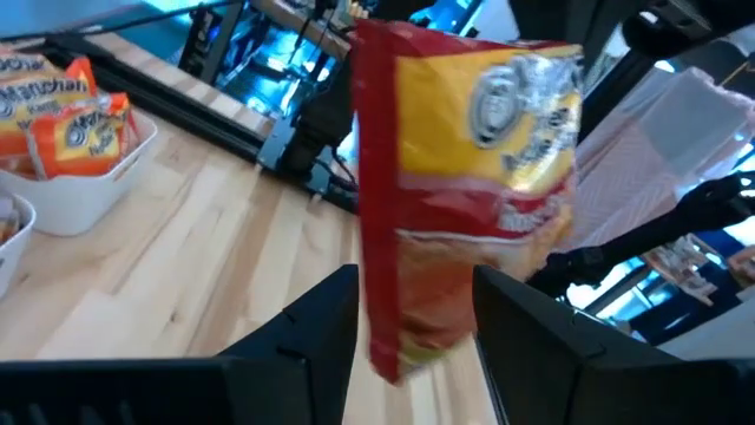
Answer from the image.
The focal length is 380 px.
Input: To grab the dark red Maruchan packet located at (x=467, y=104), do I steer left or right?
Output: right
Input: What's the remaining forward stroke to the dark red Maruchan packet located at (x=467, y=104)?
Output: 0.9 in
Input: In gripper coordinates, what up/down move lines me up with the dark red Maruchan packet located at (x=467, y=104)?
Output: 1.9 in up
